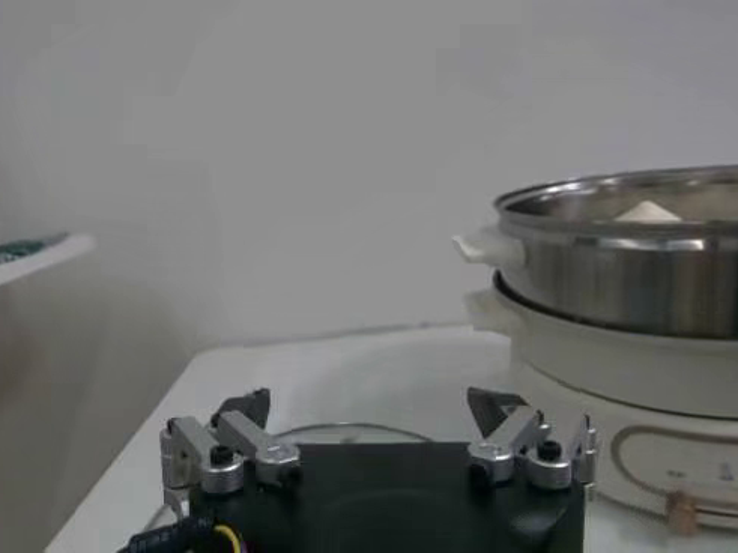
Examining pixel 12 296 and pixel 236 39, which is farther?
pixel 12 296

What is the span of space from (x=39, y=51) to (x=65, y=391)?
0.522 m

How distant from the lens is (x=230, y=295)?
0.752m

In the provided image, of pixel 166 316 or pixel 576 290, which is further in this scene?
pixel 166 316

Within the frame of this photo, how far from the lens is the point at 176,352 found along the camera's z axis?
30.49 inches

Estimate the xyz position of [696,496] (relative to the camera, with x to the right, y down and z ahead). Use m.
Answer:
(0.216, 0.145, 0.333)

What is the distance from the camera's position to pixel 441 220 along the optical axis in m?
0.726

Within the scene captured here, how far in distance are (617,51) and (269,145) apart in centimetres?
48.3

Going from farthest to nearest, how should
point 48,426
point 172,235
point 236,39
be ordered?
point 48,426 → point 172,235 → point 236,39

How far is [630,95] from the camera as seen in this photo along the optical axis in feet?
2.237

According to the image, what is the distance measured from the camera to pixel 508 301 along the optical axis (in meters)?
0.411

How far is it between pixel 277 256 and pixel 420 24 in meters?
0.374

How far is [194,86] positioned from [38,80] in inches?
8.86

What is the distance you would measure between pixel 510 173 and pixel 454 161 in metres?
0.081

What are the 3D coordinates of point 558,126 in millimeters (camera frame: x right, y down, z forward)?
(260, -205, 693)

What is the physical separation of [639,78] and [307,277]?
1.745 feet

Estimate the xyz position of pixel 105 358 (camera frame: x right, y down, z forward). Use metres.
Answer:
(-0.427, 0.133, 0.776)

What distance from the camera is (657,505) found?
0.347 metres

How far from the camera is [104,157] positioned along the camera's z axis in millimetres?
698

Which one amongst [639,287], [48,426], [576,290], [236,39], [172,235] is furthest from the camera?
[48,426]

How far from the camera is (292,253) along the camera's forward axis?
29.01 inches

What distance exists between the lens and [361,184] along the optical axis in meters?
0.711
